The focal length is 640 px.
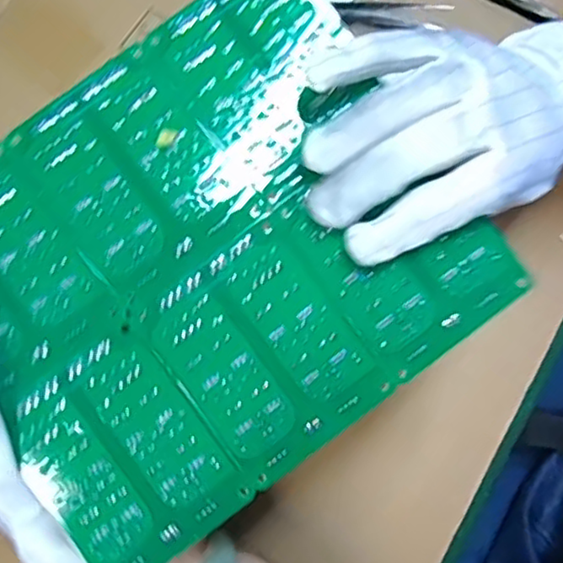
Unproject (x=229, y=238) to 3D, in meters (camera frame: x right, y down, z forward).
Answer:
(-0.021, -0.017, 0.258)

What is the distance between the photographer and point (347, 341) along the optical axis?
0.854ft

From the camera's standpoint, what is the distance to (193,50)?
262 millimetres

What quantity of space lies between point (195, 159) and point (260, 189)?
2.9 centimetres

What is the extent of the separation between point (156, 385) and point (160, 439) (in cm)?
2.1

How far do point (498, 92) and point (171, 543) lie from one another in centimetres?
22.2

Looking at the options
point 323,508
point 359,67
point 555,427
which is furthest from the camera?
point 555,427

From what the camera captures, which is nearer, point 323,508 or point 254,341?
point 254,341

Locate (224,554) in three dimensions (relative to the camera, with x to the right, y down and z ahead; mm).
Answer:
(-26, 124, 292)

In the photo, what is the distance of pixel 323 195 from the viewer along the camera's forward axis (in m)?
0.250

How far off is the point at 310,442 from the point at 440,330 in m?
0.069

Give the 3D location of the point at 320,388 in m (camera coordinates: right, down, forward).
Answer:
(0.015, 0.043, 0.259)

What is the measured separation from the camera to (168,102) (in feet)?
0.851

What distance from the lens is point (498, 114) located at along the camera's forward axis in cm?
25.5

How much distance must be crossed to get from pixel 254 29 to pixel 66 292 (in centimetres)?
13.3

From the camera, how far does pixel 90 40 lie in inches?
16.16

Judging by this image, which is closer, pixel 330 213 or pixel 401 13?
pixel 330 213

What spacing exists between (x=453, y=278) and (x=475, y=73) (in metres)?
0.081

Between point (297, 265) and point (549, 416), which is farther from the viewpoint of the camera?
point (549, 416)

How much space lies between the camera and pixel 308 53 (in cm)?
26.2

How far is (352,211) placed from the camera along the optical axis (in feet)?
0.818

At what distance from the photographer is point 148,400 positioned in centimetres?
25.4

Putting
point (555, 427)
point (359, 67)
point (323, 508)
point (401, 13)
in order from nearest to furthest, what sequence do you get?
point (359, 67) → point (323, 508) → point (401, 13) → point (555, 427)
